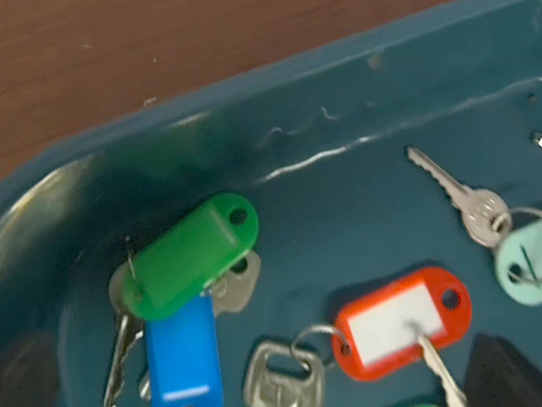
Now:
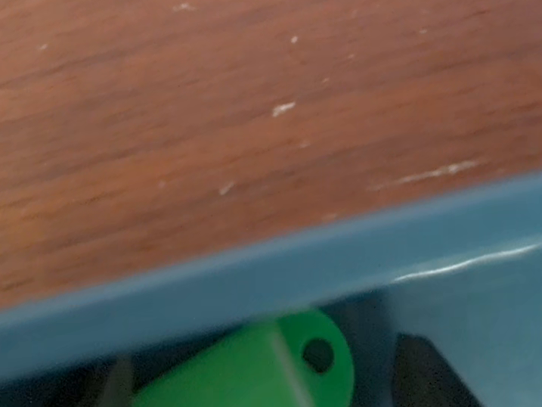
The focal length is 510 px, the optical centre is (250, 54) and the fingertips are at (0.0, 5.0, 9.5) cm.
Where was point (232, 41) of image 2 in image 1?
[117, 64]
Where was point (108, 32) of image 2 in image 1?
[37, 65]
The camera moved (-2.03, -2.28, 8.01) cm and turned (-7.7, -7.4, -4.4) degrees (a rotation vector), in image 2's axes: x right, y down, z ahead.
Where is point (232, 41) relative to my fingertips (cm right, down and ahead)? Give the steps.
Same point in image 1: (117, 64)
Lens distortion: small
Corrected for the turn = (117, 64) rotated by (7.7, 7.4, 4.4) degrees = (187, -12)
Shift in y = -12 - 41 = -53 px
Pixels from centre = -12 - 54 = -66 px
Depth = (focal length · move down - pixels from centre · move ahead) / shift = (510 · (-2.28) - (-66) · 8.01) / (-53) = (-1162.8 - (-528.66)) / (-53) = -634.14 / (-53) = 12.0 cm
Right of the camera = (x - centre x) · depth / focal length = (232 - 250) · 12.0 / 510 = -0.4 cm
Down from the camera = (y - centre y) · depth / focal length = (41 - 54) · 12.0 / 510 = -0.3 cm
Offset = (right, down, depth) - fingertips = (-0.4, -0.3, 12.0) - (0.0, 5.0, 9.5) = (-0.4, -5.3, 2.5) cm
Is that point where the fingertips would close? no
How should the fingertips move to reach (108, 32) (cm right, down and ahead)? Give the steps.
Same point in image 1: (37, 65)
Lens distortion: small
Corrected for the turn = (37, 65) rotated by (7.7, 7.4, 4.4) degrees = (112, -16)
Shift in y = -16 - 32 = -48 px
Pixels from centre = -16 - 54 = -70 px
Depth = (focal length · move down - pixels from centre · move ahead) / shift = (510 · (-2.28) - (-70) · 8.01) / (-48) = (-1162.8 - (-560.7)) / (-48) = -602.1 / (-48) = 12.5 cm
Right of the camera = (x - centre x) · depth / focal length = (108 - 250) · 12.5 / 510 = -3.5 cm
Down from the camera = (y - centre y) · depth / focal length = (32 - 54) · 12.5 / 510 = -0.5 cm
Offset = (right, down, depth) - fingertips = (-3.5, -0.5, 12.5) - (0.0, 5.0, 9.5) = (-3.5, -5.5, 3.0) cm
Is that point where the fingertips would close? no
